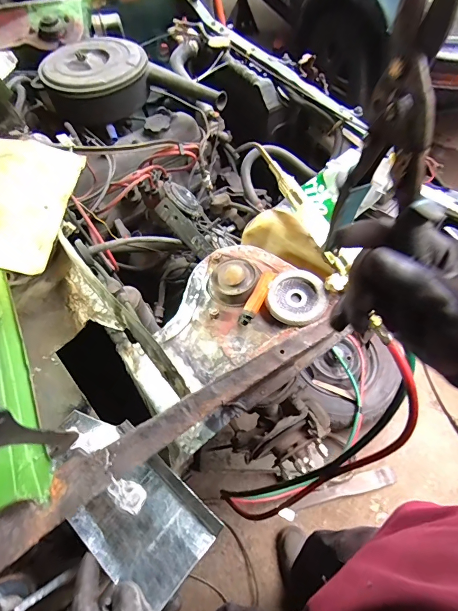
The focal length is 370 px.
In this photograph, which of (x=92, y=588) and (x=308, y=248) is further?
(x=308, y=248)

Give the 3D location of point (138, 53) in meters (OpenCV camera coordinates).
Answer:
(-0.211, -0.588, 0.863)

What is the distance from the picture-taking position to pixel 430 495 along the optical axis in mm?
1311

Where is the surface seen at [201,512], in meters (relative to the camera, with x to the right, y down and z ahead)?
(-0.030, 0.223, 0.399)

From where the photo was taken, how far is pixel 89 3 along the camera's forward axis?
1056 mm

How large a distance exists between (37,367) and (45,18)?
0.96 m

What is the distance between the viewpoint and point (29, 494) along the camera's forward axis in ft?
1.13

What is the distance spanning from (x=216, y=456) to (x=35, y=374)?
0.87 metres

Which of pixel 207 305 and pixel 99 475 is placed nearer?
pixel 99 475

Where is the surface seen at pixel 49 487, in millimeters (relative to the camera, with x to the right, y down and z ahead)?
(-176, 179, 362)

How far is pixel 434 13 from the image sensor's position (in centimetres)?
20.3

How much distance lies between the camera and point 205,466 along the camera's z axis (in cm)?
131.3

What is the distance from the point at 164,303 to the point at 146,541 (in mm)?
553

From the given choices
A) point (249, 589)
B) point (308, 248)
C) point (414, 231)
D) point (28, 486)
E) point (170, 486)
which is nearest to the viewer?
point (414, 231)

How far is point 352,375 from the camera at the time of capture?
56.07 inches

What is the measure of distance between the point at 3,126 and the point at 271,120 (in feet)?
1.95

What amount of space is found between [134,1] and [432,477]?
1.83 metres

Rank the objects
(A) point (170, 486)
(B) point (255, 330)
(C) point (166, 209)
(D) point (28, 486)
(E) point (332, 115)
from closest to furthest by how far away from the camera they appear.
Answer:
(D) point (28, 486) < (A) point (170, 486) < (B) point (255, 330) < (C) point (166, 209) < (E) point (332, 115)

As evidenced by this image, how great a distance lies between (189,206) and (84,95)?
351mm

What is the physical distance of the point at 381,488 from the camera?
4.343ft

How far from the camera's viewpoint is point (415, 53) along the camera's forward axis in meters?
0.22

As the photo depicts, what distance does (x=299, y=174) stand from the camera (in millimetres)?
887
